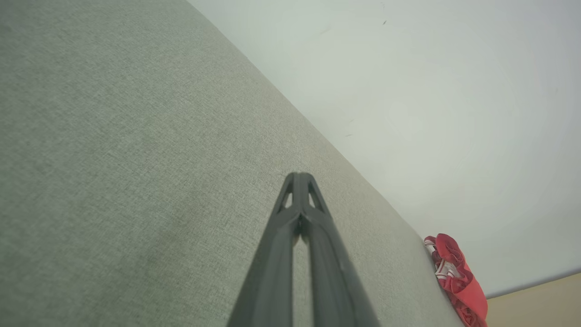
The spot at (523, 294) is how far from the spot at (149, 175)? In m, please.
1.678 m
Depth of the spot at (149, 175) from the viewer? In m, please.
0.156 m
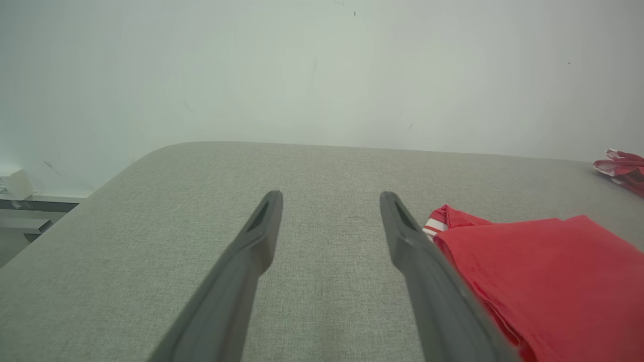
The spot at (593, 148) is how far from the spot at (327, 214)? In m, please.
0.948 m
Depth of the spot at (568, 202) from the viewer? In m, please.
0.339 m
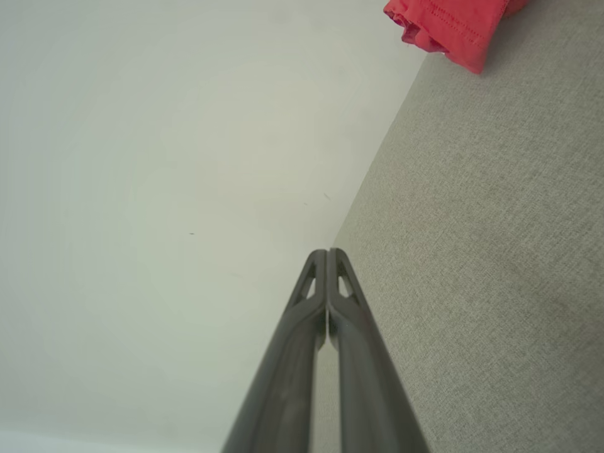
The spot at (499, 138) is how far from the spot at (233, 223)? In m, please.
0.551 m
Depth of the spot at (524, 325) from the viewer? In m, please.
0.156 m
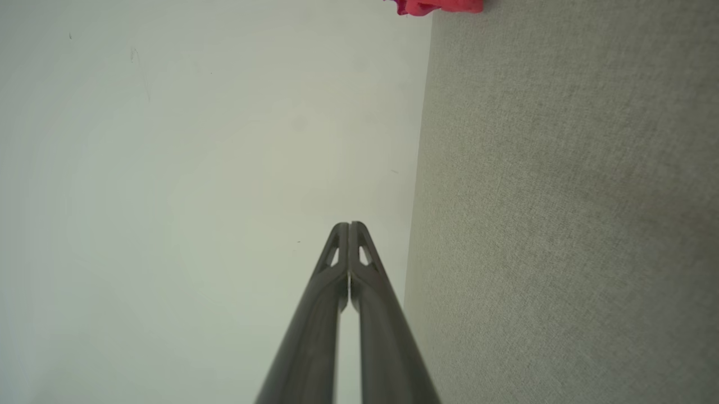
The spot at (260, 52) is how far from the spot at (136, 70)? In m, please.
0.178 m
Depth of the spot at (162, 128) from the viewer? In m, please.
0.380 m
